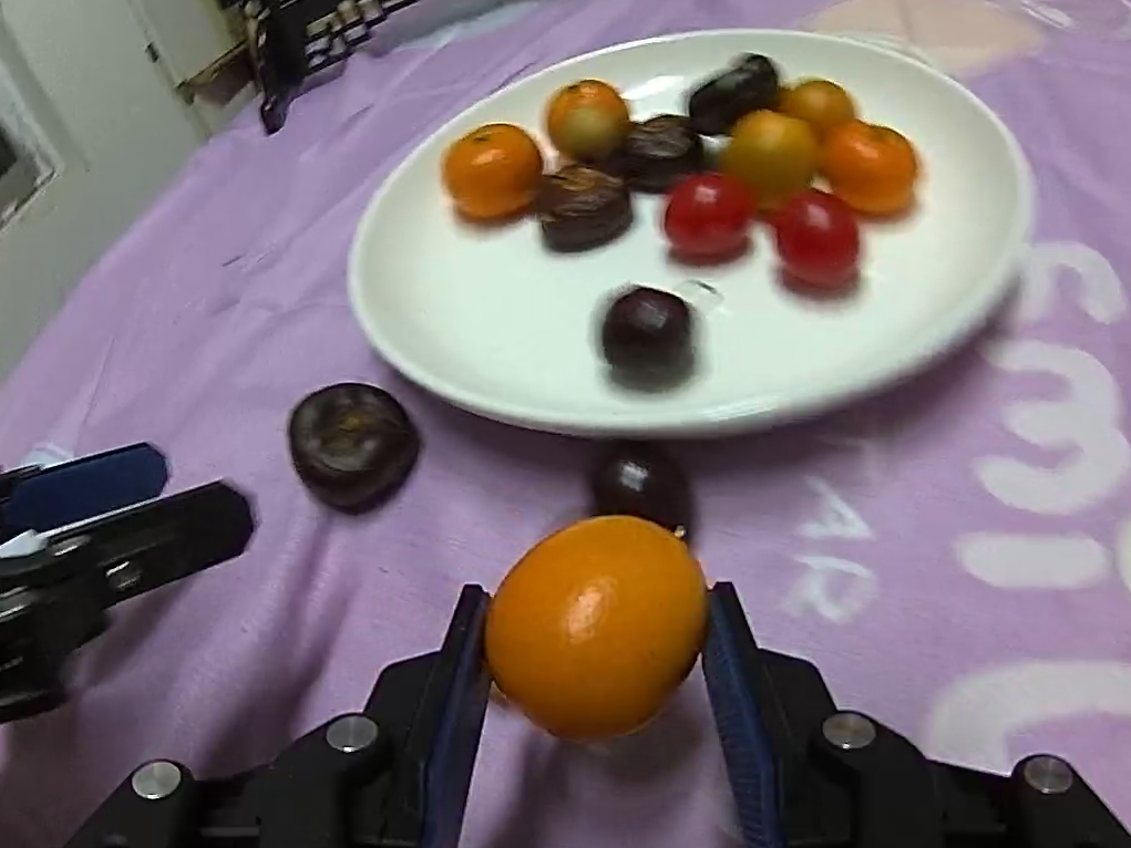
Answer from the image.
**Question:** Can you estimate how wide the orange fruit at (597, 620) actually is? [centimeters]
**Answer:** 3.2 centimeters

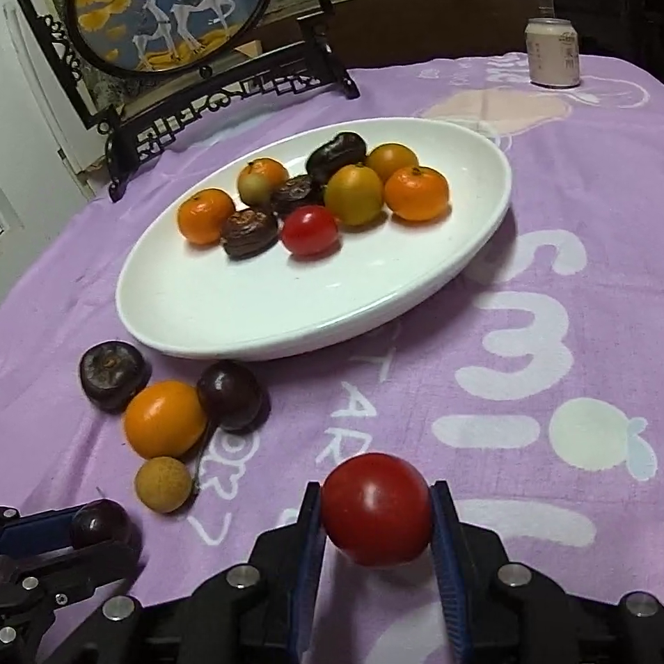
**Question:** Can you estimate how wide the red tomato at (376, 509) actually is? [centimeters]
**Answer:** 2.8 centimeters

